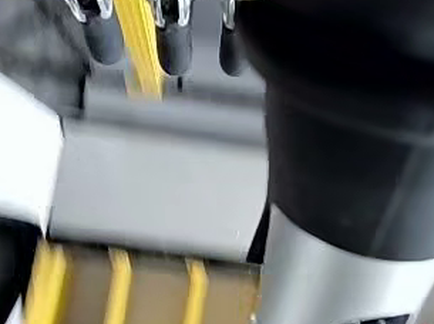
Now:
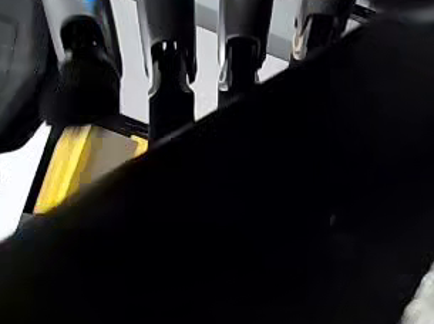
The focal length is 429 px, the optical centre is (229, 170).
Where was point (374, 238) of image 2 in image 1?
on the gripper
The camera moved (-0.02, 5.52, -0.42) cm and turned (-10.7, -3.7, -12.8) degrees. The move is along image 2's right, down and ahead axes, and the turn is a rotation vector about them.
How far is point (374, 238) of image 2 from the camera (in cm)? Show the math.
Match in image 1: it moves with the camera, so can't triangulate
Depth by eye ≈ 5.3 cm
